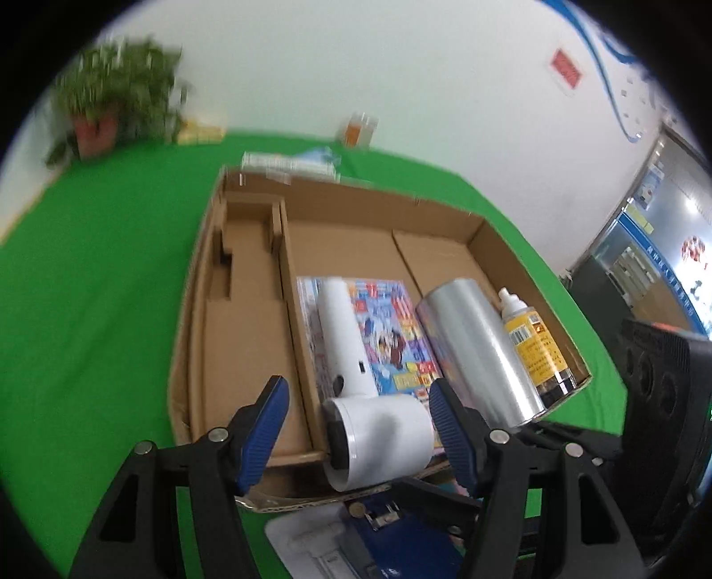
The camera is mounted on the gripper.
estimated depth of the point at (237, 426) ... 82 mm
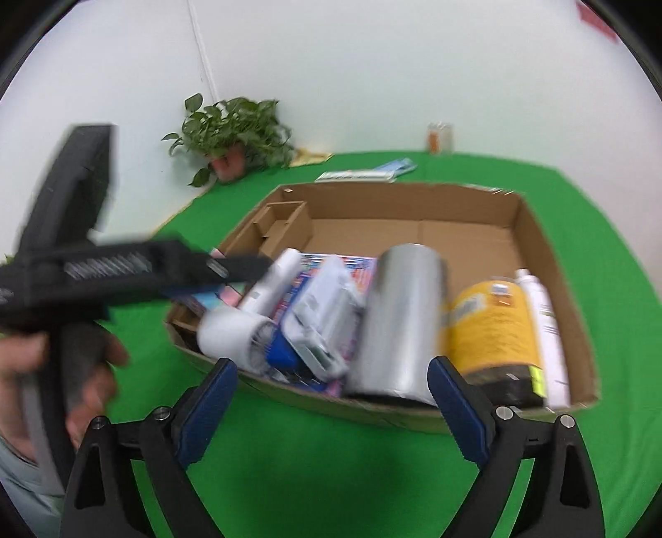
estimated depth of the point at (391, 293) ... 216 mm
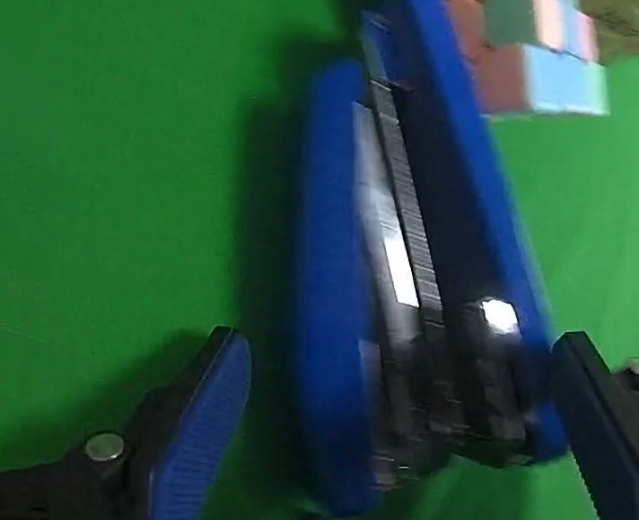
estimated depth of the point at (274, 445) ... 147 mm
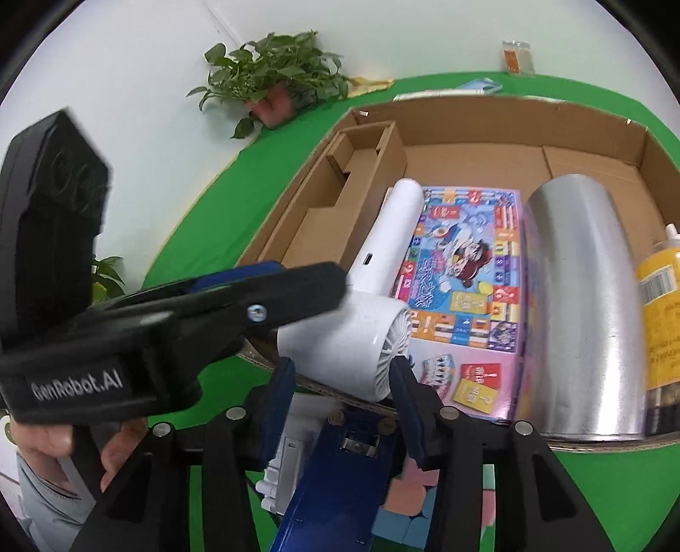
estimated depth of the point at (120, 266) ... 535 mm
